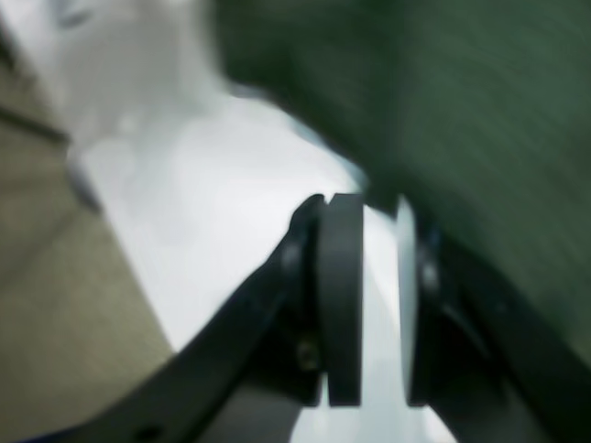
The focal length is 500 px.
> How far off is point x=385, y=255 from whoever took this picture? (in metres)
The depth is 0.171 m.
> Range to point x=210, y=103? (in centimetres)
Roughly 19.9 cm from the viewpoint.
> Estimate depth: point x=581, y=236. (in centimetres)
The camera is 13.8 cm from point x=581, y=236.
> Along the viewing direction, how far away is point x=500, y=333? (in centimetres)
That's 6.9 cm.
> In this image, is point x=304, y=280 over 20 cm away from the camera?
No
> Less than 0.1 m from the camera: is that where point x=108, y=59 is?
No
